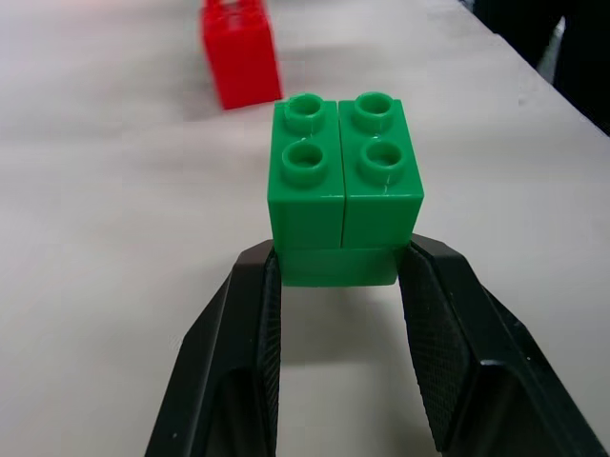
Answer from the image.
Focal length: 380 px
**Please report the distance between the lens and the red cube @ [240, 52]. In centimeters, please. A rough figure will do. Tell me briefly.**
The distance between the lens and the red cube @ [240, 52] is 17 cm.

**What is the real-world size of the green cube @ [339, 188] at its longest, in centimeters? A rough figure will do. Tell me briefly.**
At its longest, the green cube @ [339, 188] measures roughly 5 cm.

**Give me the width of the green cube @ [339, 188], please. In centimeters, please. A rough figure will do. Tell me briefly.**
Edge to edge, the green cube @ [339, 188] spans 3 cm.

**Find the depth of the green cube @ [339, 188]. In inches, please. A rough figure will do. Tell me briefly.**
The green cube @ [339, 188] lies at roughly 3 in from the camera.

